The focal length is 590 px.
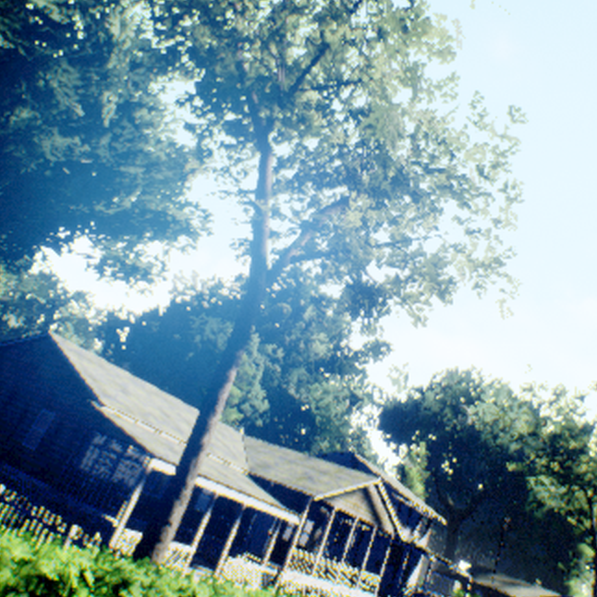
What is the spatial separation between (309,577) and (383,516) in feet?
23.5

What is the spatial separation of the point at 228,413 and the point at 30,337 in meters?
30.8

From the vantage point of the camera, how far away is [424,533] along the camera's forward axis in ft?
193

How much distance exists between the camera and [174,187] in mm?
56655

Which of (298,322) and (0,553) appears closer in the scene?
(0,553)

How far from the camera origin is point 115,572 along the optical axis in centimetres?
923

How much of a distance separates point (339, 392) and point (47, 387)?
128 ft

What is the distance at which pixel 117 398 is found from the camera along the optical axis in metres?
27.3

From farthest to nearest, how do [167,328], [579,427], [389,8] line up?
[167,328], [579,427], [389,8]

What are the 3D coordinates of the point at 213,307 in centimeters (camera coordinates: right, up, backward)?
(-1021, -67, -7715)

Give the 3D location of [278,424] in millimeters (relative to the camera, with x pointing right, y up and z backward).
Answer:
(-1932, -14908, -75639)

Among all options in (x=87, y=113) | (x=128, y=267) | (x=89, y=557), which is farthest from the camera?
(x=128, y=267)

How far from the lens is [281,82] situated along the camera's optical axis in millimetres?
16426

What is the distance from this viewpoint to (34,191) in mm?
50128

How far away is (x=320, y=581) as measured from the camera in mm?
31750

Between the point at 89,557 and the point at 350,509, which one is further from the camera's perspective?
the point at 350,509

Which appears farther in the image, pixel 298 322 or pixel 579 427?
pixel 298 322

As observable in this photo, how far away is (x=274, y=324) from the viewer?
68.9 meters

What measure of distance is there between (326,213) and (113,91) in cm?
3333

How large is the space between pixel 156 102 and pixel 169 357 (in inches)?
1064

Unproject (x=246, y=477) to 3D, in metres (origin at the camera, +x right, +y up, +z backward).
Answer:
(-2.34, -8.78, -31.52)

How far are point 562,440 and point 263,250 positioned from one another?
1697 inches

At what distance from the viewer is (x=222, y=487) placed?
25446 mm
